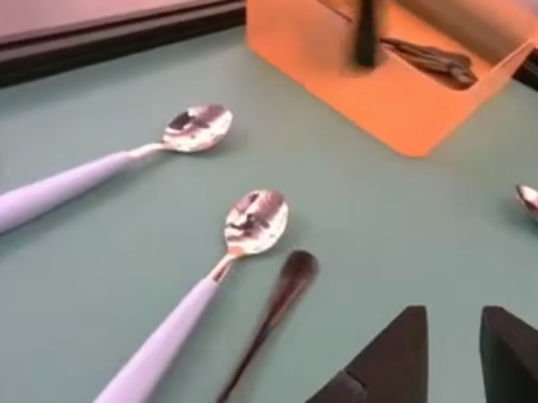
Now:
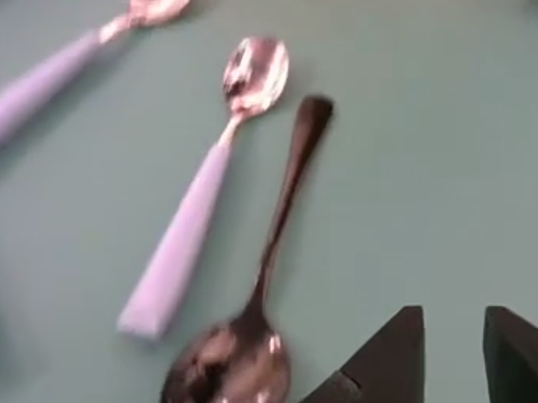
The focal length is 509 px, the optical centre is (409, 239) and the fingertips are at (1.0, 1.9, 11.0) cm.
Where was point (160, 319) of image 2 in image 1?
out of view
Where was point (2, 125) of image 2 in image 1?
[16, 213]
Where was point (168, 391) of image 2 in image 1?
out of view
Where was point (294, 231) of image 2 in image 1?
[258, 369]
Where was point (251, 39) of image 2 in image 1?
[260, 193]
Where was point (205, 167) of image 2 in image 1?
[191, 296]
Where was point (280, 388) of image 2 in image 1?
out of view
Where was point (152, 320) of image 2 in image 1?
out of view
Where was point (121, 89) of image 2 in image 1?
[134, 204]
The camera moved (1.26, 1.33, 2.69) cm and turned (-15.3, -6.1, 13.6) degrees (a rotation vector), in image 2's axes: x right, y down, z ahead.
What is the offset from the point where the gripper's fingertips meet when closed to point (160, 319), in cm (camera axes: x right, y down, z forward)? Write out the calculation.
Match in image 1: out of view, so can't triangulate
Depth by eye ≈ 17.2 cm
Right of the camera = (x - centre x) × depth / focal length = (160 - 409) × 17.2 / 509 = -8.4 cm
Down from the camera = (y - centre y) × depth / focal length = (319 - 239) × 17.2 / 509 = 2.7 cm
From the fingertips = (right, down, depth) - fingertips = (-8.4, 2.7, 17.2) - (1.0, 1.9, 11.0) = (-9.4, 0.8, 6.2) cm
If I closed now, would that point be between the fingertips? no
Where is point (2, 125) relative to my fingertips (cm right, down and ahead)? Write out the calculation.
Match in image 1: (16, 213)
Lens distortion: small
With the camera's turn undone = (16, 213) rotated by (15.3, 6.1, -13.6) degrees = (77, 165)
Parallax in x = 77 - 2 = 75 px
Pixels from centre = 77 - 409 = -332 px
Depth = (focal length × move right - pixels from centre × move ahead) / parallax = (509 × 1.26 - (-332) × 2.69) / 75 = (641.34 - (-893.08)) / 75 = 1534.42 / 75 = 20.5 cm
Right of the camera ≈ -16.7 cm
Down from the camera ≈ -4.6 cm
From the fingertips = (right, down, depth) - fingertips = (-16.7, -4.6, 20.5) - (1.0, 1.9, 11.0) = (-17.7, -6.5, 9.5) cm
If I closed now, would that point be between the fingertips? no
